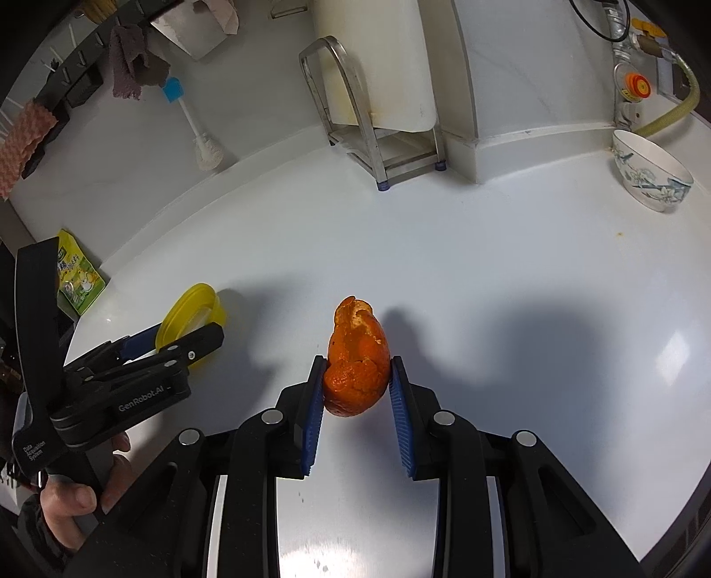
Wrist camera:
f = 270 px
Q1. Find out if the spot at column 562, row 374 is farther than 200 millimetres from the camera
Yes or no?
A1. No.

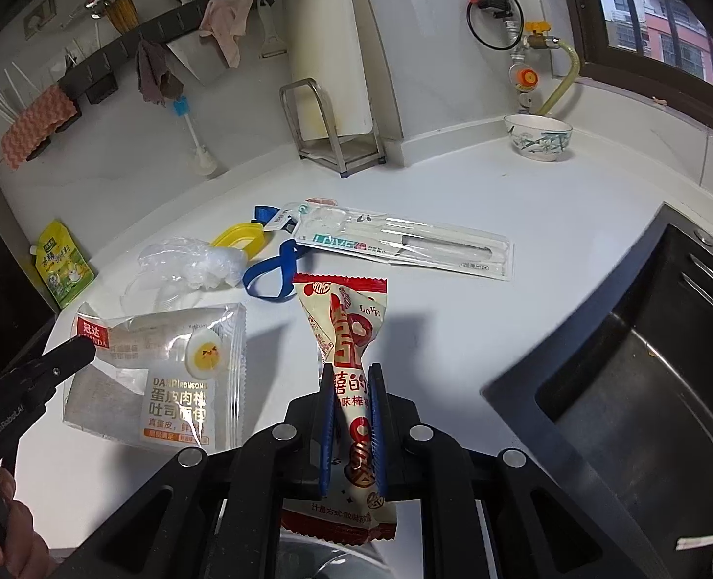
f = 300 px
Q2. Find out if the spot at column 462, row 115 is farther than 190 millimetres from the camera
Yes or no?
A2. Yes.

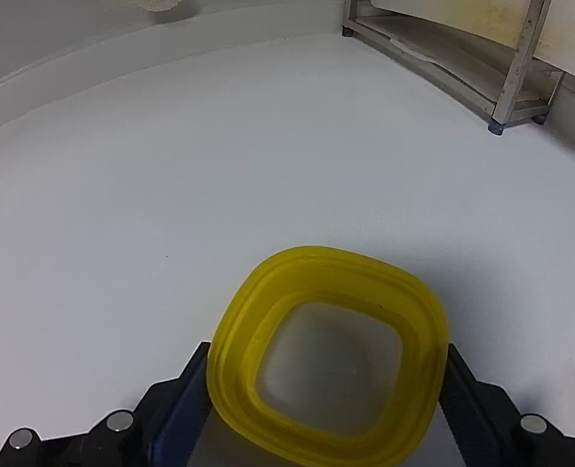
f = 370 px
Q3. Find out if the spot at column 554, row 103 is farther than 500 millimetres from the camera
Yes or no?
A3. No.

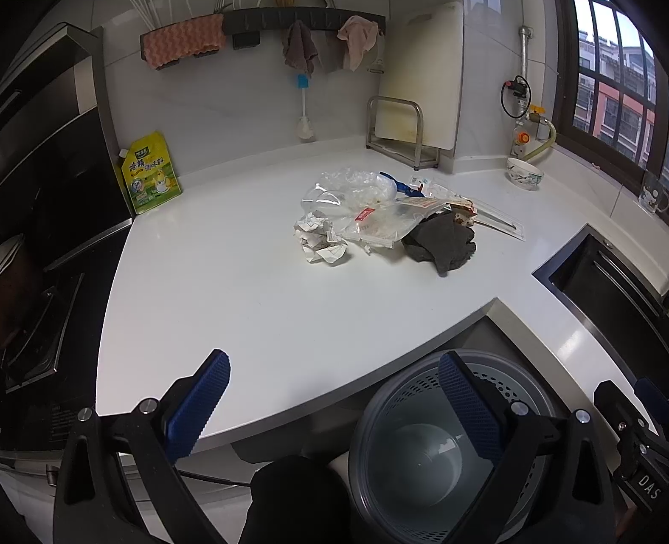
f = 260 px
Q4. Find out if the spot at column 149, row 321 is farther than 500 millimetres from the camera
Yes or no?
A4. No.

